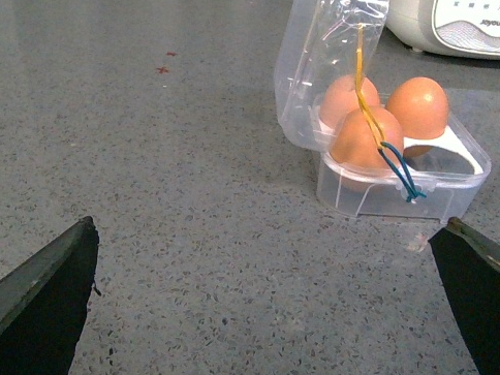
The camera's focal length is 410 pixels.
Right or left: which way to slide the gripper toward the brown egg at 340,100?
Right
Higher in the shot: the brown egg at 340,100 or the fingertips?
The brown egg at 340,100
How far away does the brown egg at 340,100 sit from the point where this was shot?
Approximately 263 millimeters
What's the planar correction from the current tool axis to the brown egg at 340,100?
Right: 63 millimeters / down: 37 millimeters
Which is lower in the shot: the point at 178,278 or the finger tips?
The point at 178,278
